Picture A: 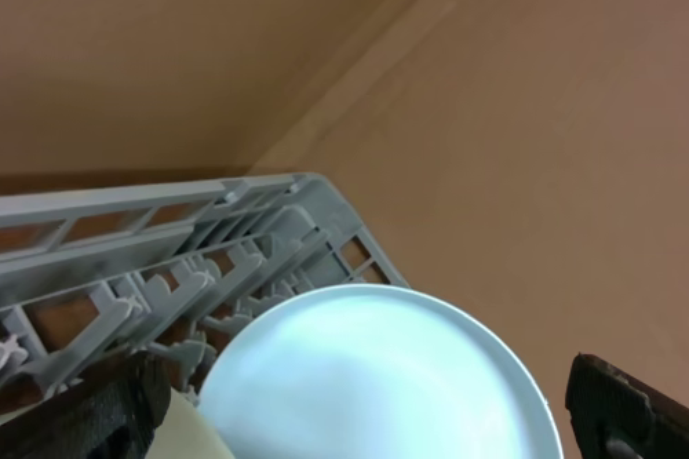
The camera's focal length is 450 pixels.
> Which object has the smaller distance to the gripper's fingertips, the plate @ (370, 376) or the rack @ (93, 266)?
plate
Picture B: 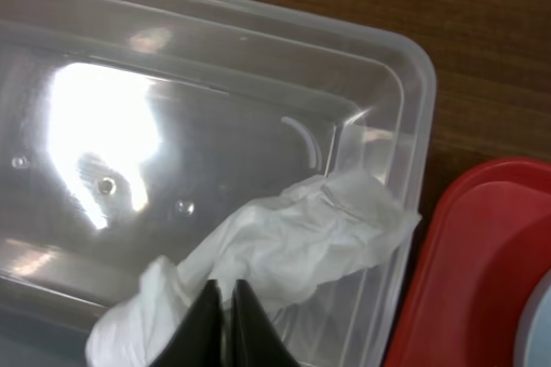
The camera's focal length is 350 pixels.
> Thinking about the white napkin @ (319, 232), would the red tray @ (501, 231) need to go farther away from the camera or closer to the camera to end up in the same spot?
closer
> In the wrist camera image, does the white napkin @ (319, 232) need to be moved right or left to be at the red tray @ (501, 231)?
right
